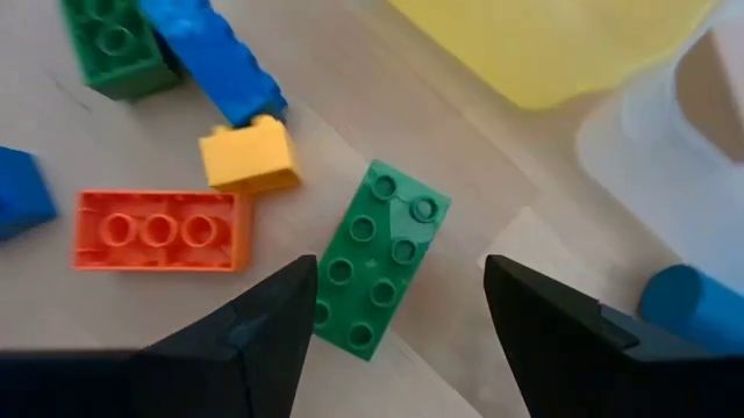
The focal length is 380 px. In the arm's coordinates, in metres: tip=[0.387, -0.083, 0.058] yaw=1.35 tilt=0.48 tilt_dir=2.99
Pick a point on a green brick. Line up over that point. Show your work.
Green brick: at (380, 258)
Going straight down, the gripper lands at: (404, 270)
Gap right in the picture ~ -0.008 m
Gap up in the picture ~ 0.004 m
Picture right, in the arm's axes = (cos(yaw), sin(yaw)) = (cos(1.35), sin(1.35)) = (0.219, 0.976)
Picture up, in the arm's axes = (-sin(yaw), cos(yaw)) = (-0.976, 0.219)
Move = gap right * picture right + gap up * picture up = -0.008 * (0.219, 0.976) + 0.004 * (-0.976, 0.219) = (-0.006, -0.007) m
New position = tip + move = (0.387, -0.083) + (-0.006, -0.007) = (0.381, -0.090) m
Distance to move = sqrt((-0.006)**2 + (-0.007)**2) = 0.009 m
Lined up before the move (within 0.02 m)? 0.009 < 0.02, so yes
